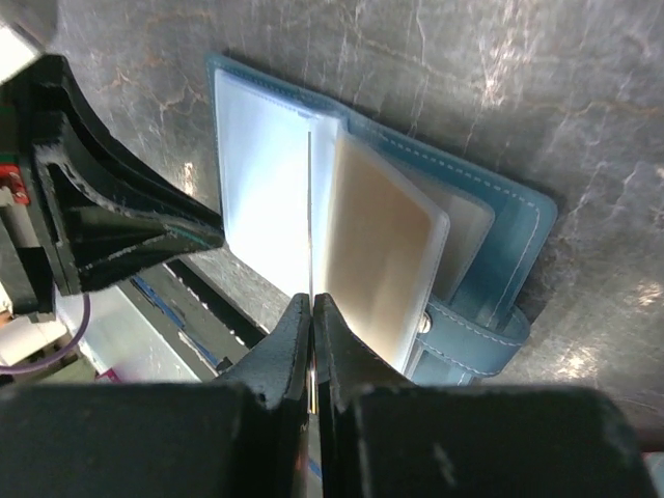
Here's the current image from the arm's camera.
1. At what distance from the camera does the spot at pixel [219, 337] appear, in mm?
Roughly 343 mm
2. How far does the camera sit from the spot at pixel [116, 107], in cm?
Roughly 29.6 cm
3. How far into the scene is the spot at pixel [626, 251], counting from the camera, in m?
Roughly 0.119 m
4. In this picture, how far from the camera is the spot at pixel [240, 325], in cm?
Roughly 31.3 cm
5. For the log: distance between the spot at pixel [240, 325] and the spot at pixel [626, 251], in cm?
Roughly 24.6 cm
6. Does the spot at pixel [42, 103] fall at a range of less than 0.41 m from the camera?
Yes
